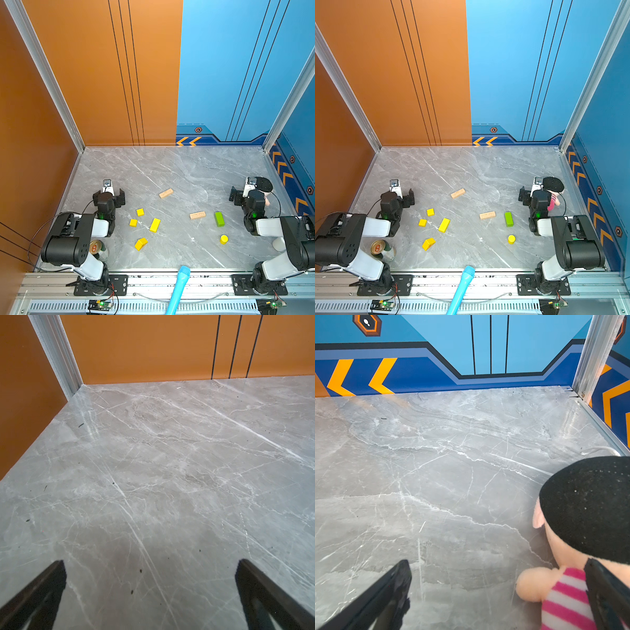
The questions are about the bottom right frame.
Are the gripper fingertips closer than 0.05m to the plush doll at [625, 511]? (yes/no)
No.
